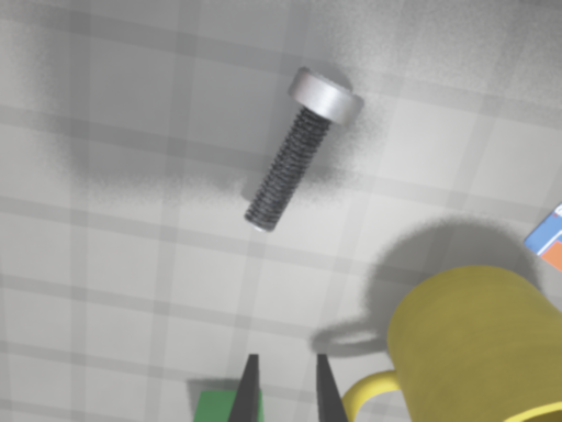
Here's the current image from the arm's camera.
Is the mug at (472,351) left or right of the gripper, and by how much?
0.073 m right
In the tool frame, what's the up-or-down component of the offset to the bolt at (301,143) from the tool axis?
0.052 m up
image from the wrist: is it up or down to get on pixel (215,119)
up
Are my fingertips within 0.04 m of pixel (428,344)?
no
